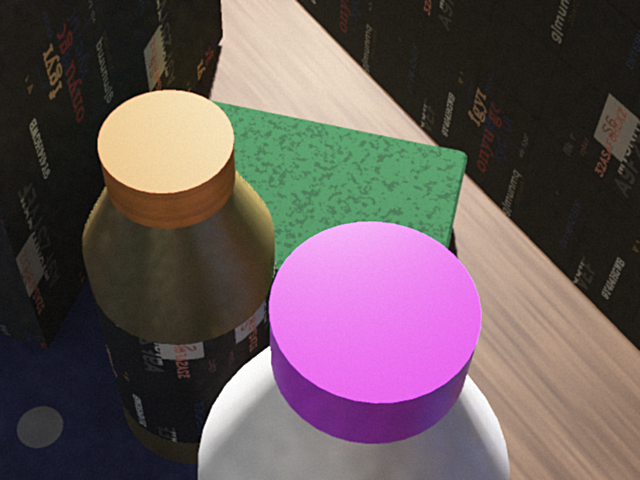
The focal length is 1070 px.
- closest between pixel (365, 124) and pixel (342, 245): Pixel (342, 245).
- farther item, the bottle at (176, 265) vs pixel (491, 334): Pixel (491, 334).
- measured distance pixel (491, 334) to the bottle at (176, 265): 0.143 meters.
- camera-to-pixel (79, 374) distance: 0.339 meters.
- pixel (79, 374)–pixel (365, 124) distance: 0.144 meters.
